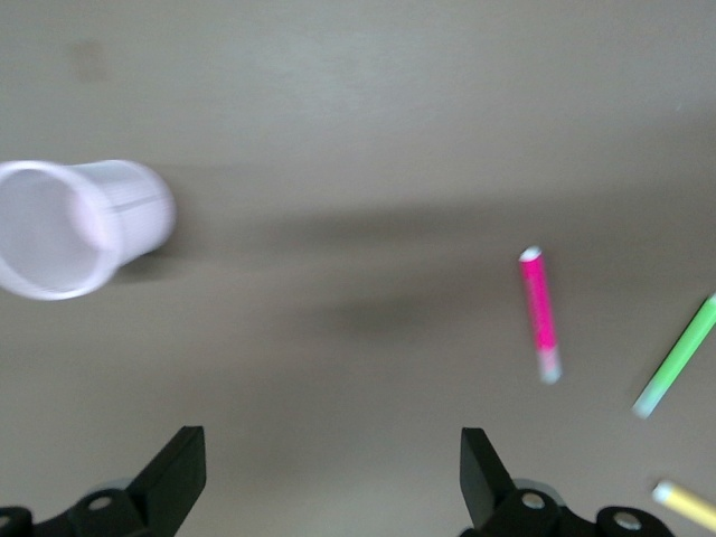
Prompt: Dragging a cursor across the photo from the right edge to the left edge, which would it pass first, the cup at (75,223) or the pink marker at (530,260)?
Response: The pink marker.

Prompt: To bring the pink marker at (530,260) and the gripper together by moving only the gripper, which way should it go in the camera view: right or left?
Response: Right.

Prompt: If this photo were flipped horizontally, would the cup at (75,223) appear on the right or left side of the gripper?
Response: Right.

